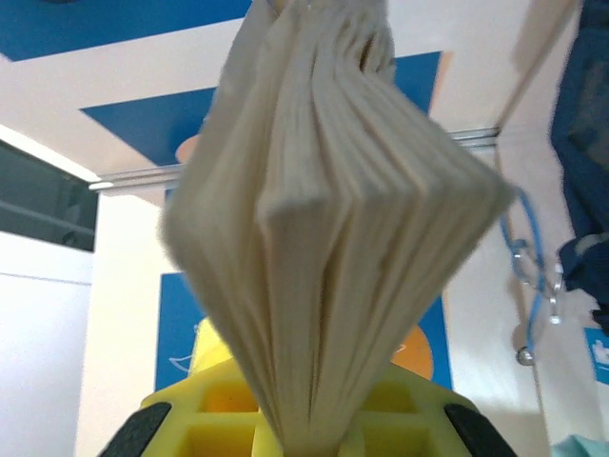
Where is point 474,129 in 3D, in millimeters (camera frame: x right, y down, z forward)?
(348, -200, 754)

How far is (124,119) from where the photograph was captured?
686mm

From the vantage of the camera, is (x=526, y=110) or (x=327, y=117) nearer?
(x=327, y=117)

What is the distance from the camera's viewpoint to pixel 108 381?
0.829 m

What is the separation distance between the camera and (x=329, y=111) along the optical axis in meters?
0.060

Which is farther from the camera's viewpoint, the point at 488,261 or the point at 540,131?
the point at 488,261

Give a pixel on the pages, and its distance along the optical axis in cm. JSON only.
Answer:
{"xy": [333, 218], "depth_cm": 4.9}

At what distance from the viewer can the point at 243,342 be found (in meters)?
0.054

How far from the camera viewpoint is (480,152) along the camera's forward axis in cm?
77.5

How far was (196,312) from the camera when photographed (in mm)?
819

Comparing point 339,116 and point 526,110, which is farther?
point 526,110

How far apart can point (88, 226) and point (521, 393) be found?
8.334 ft

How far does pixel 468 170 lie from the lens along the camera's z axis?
51 mm

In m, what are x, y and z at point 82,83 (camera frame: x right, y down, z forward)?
(-0.349, -0.230, 0.587)

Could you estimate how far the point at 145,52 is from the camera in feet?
1.712

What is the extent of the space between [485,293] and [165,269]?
68.5cm

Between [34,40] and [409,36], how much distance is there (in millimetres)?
509

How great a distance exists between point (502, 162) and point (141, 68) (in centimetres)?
64.6
